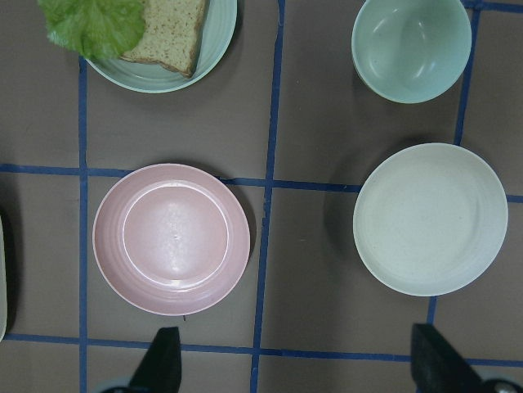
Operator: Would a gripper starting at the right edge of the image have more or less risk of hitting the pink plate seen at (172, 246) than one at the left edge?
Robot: Less
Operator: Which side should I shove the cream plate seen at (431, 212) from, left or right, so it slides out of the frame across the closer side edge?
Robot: Left
